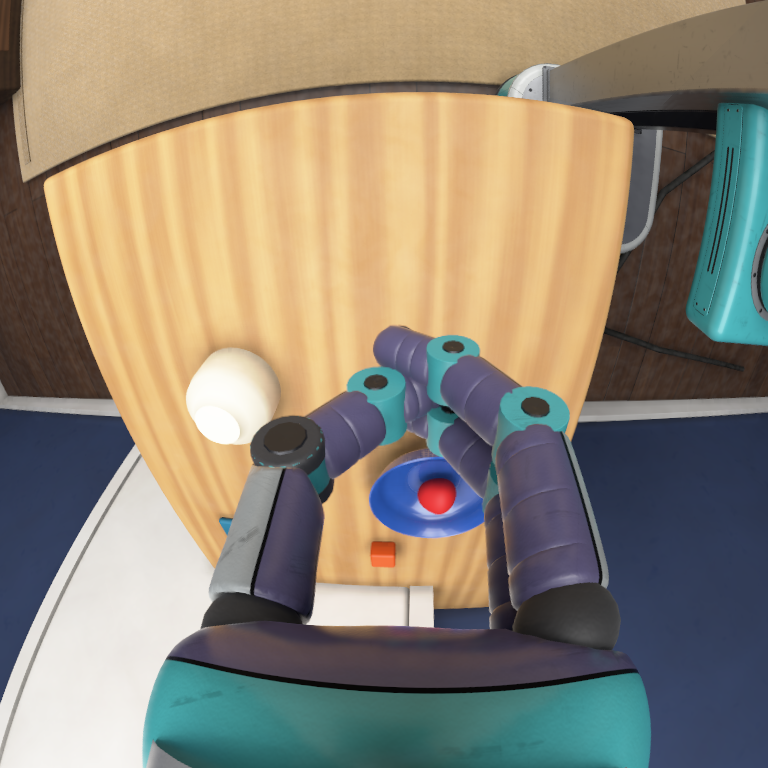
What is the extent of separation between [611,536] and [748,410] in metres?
1.216

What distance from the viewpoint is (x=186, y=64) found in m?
0.774

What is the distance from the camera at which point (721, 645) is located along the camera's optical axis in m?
0.576

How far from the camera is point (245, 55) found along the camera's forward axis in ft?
2.545

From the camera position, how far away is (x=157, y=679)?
3.6 centimetres

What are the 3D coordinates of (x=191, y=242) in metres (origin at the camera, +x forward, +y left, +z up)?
(0.364, 0.209, 0.154)

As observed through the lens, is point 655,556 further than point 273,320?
Yes

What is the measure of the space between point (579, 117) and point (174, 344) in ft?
1.715

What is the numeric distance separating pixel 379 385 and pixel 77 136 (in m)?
1.601

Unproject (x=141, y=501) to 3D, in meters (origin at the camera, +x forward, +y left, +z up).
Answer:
(0.948, 0.716, -0.347)

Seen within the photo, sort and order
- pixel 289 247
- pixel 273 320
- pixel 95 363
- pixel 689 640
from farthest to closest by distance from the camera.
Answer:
1. pixel 95 363
2. pixel 689 640
3. pixel 273 320
4. pixel 289 247

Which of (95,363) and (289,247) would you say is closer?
(289,247)

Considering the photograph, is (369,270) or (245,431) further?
(245,431)

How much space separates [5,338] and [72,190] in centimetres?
202.2

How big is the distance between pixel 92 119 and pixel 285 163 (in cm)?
126.5

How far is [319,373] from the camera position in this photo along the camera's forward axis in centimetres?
45.4

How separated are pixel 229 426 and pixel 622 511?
1.172 metres

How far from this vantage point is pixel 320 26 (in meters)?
0.732

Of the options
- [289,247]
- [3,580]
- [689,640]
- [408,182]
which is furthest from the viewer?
[3,580]

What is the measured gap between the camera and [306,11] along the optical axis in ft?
2.301

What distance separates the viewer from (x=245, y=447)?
53.5cm

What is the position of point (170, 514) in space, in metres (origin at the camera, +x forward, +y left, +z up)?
(0.917, 0.593, -0.363)

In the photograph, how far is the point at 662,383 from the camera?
4.444ft
